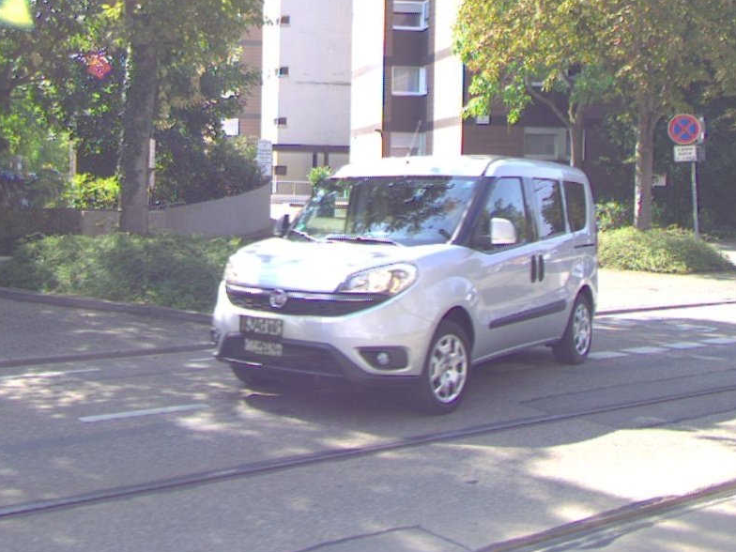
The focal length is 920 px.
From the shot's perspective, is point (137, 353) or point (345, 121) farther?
point (345, 121)

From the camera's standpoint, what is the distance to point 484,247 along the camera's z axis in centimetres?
714

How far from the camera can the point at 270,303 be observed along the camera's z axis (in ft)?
21.5

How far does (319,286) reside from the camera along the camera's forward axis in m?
6.47

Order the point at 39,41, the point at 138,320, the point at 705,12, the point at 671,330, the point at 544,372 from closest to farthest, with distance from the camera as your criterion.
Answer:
the point at 544,372 < the point at 138,320 < the point at 671,330 < the point at 39,41 < the point at 705,12

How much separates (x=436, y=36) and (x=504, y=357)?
104 feet

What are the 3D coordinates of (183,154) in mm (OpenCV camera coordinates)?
(-5292, -3338, 26045)

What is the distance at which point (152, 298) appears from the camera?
10.7 metres

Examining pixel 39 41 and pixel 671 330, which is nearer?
pixel 671 330

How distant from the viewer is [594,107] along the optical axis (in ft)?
126

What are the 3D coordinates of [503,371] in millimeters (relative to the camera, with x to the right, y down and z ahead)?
(1064, 736, 8025)

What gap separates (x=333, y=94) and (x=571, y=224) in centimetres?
4465

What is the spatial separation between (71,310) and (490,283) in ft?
17.0

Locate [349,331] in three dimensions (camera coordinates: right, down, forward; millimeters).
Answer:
(-139, 353, 6309)

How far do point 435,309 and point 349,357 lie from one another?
65cm

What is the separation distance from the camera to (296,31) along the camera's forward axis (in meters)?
51.4

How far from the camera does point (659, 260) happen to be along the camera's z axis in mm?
19707

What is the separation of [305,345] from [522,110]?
32406 millimetres

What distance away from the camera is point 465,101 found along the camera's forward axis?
31671 millimetres

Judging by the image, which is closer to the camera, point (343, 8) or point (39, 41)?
point (39, 41)

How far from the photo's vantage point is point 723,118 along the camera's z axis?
3086 cm

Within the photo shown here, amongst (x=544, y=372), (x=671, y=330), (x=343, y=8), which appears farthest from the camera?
(x=343, y=8)

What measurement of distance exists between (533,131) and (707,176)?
24.4ft
